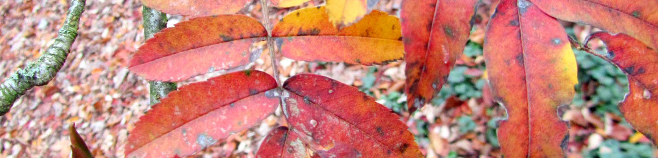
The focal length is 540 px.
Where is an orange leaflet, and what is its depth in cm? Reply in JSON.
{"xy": [198, 47], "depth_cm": 22.5}
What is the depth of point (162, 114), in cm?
21.3
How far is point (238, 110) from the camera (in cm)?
21.9
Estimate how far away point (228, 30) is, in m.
0.23
